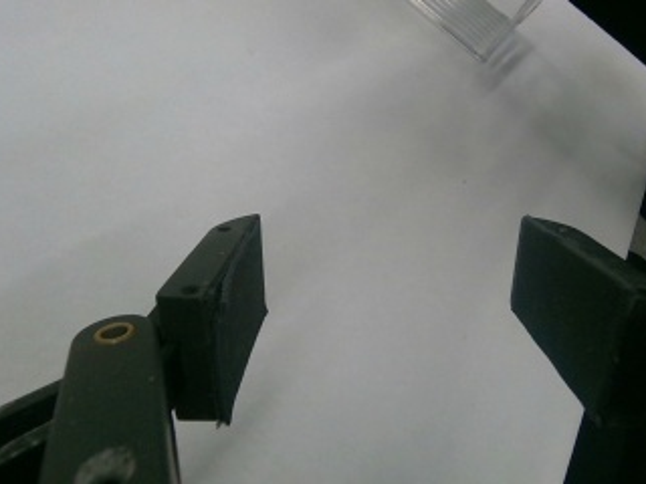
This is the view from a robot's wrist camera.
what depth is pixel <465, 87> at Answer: The depth of pixel <465, 87> is 30.3 cm.
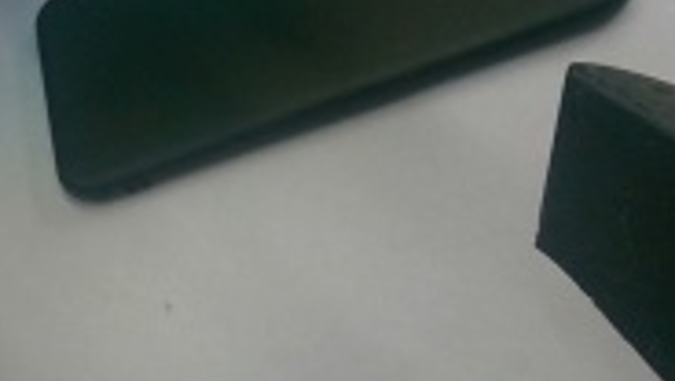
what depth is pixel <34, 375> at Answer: The depth of pixel <34, 375> is 20.6 cm.
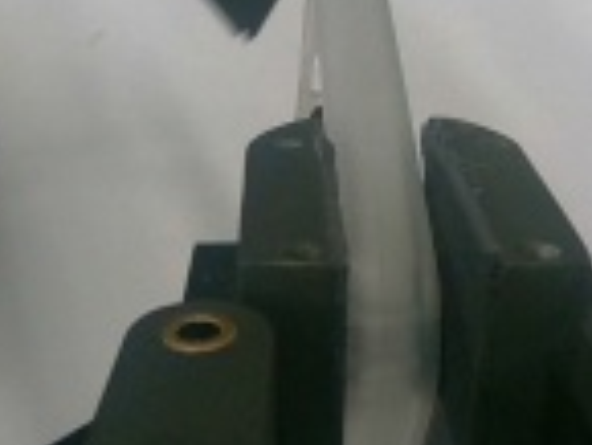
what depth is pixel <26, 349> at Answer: The depth of pixel <26, 349> is 31.9 cm.
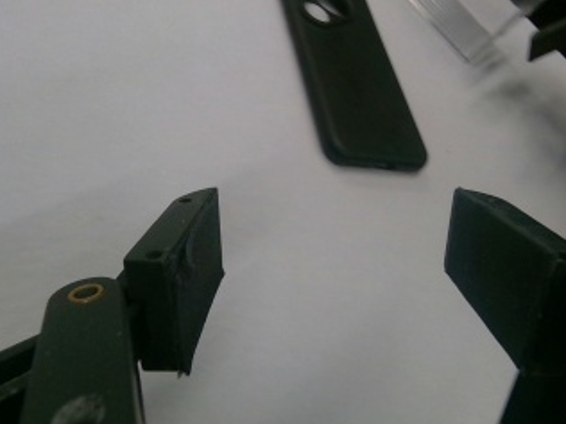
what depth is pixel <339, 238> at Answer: The depth of pixel <339, 238> is 19.6 cm.
